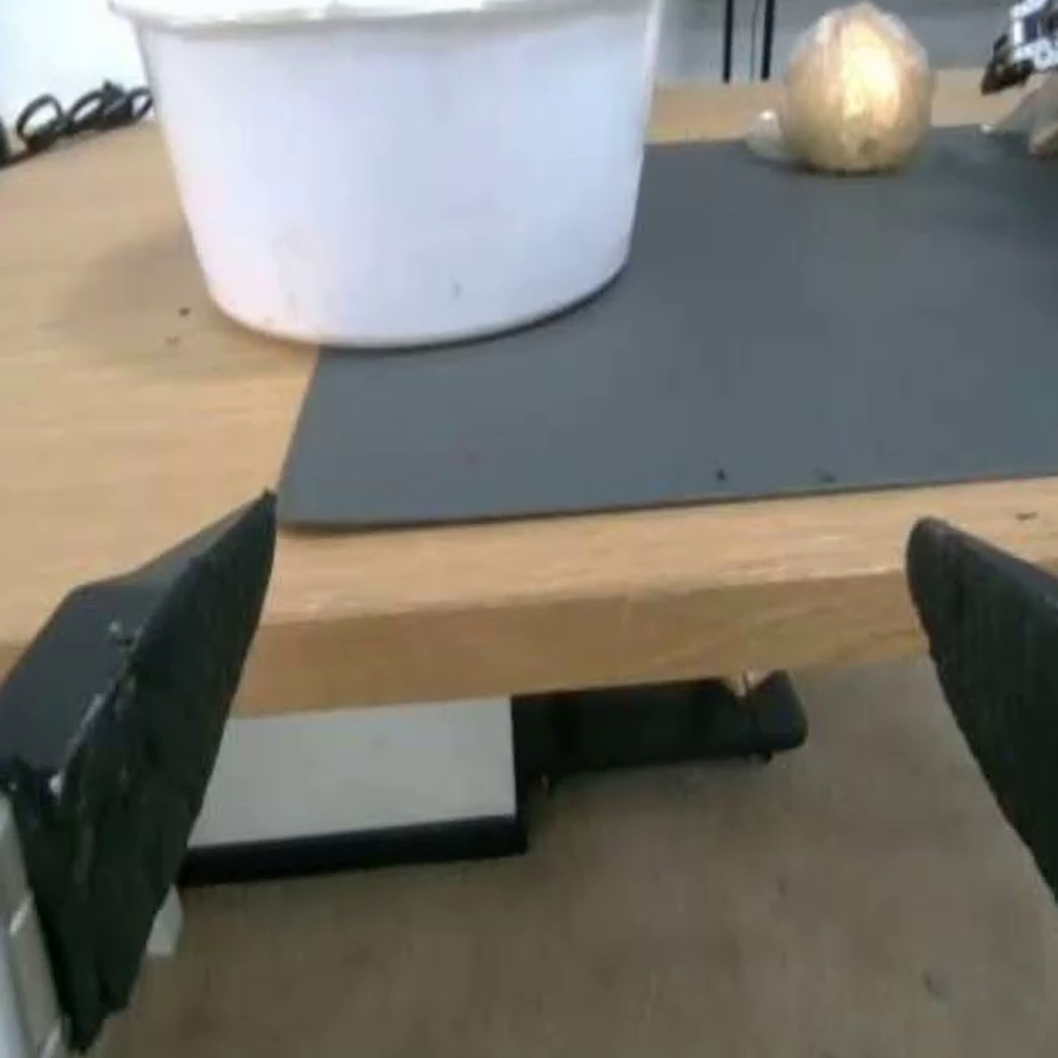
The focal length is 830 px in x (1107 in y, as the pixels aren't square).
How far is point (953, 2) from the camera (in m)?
2.944
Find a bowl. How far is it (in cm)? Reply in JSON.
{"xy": [389, 153], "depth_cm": 27.3}
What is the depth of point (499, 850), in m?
1.185
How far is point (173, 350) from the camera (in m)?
0.336
